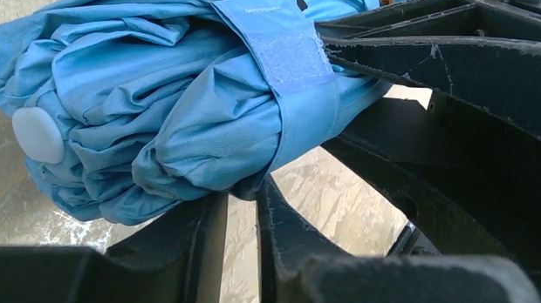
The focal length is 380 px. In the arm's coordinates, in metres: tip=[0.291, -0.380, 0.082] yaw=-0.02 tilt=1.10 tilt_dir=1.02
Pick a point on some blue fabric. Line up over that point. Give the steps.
Blue fabric: at (173, 96)
Where the gripper would land: (151, 165)
Offset right in the picture ≈ -0.048 m (as if seen from straight overhead; perspective puts the point's pixel right of the landing spot)
Offset up in the picture ≈ 0.028 m
Picture right, in the arm's axes = (cos(yaw), sin(yaw)) = (cos(-0.02), sin(-0.02)) = (1.000, -0.020)
Picture up, in the arm's axes = (-sin(yaw), cos(yaw)) = (0.020, 1.000)
Move = offset right × picture right + offset up × picture up = -0.048 × (1.000, -0.020) + 0.028 × (0.020, 1.000) = (-0.047, 0.029) m
New position = tip + move = (0.291, -0.380) + (-0.047, 0.029) = (0.244, -0.351) m
Distance to move = √((-0.047)² + 0.029²) = 0.055 m
Lined up already (within 0.02 m)? 0.055 ≥ 0.02, so no
